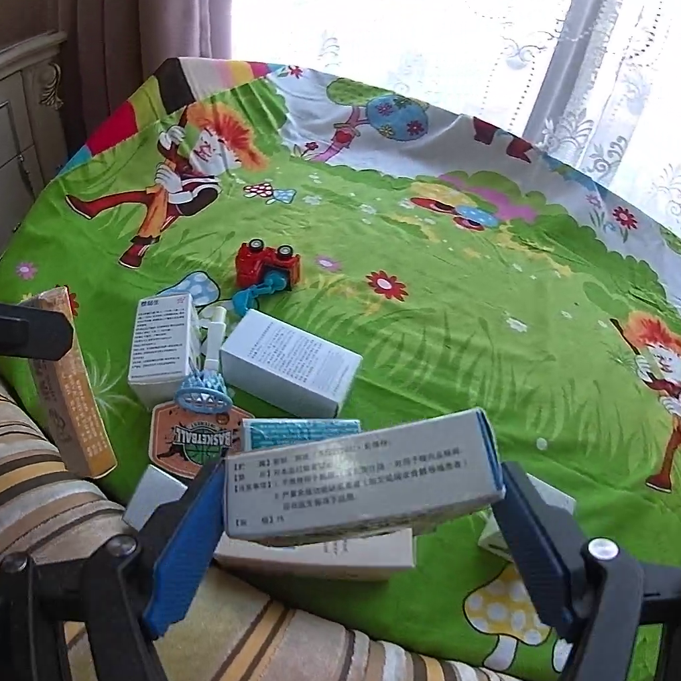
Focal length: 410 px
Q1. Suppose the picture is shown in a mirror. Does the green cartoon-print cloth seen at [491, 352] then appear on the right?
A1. No.

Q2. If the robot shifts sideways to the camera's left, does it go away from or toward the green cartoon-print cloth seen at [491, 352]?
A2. Away from.

